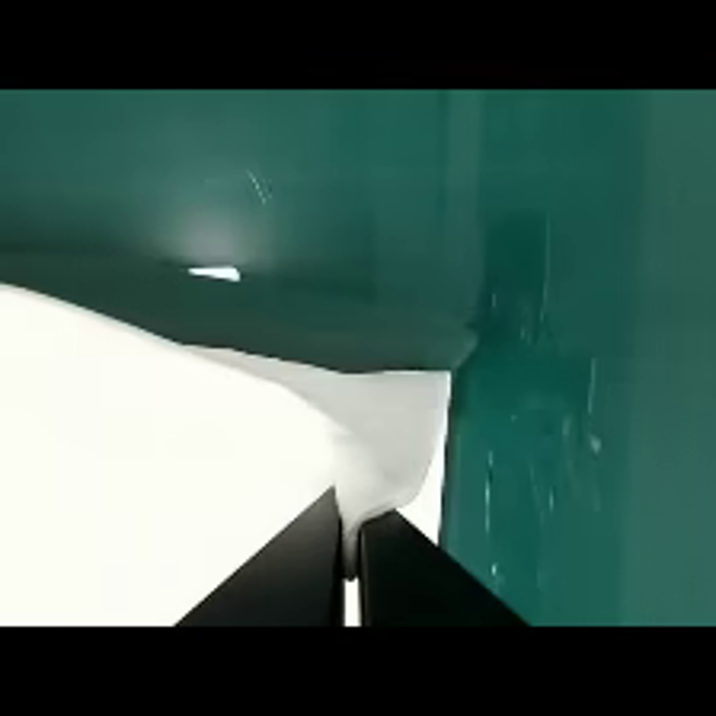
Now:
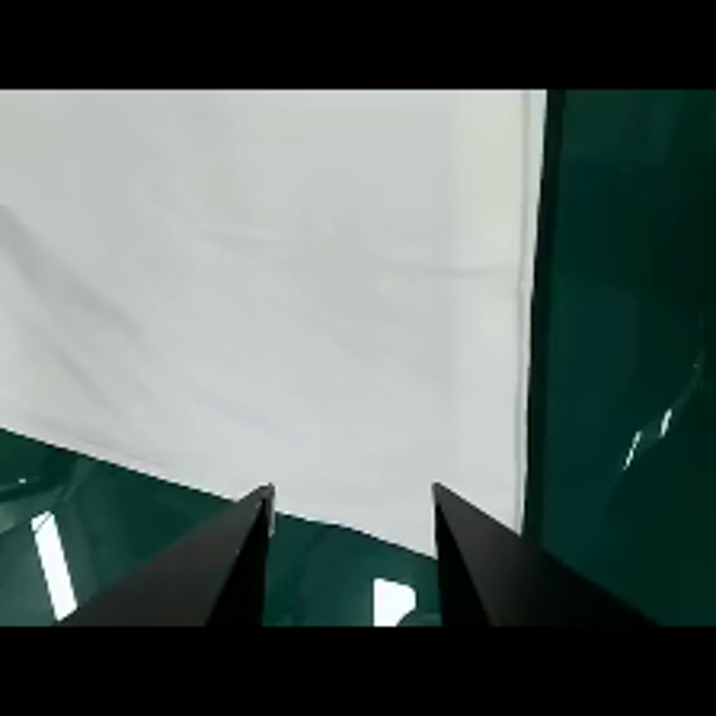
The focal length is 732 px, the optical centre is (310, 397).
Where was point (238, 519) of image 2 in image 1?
on the gripper
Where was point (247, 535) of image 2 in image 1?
on the gripper
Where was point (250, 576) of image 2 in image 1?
on the gripper
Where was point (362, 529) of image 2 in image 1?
out of view
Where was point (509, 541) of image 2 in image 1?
on the gripper
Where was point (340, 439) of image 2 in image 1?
out of view
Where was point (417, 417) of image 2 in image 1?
out of view
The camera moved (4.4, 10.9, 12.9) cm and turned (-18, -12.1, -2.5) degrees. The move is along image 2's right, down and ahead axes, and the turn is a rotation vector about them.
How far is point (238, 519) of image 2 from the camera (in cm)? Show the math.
In image 1: it moves with the camera, so can't triangulate
Estimated depth ≈ 14.6 cm
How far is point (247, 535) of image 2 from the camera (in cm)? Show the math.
In image 1: it moves with the camera, so can't triangulate
Estimated depth ≈ 14.0 cm
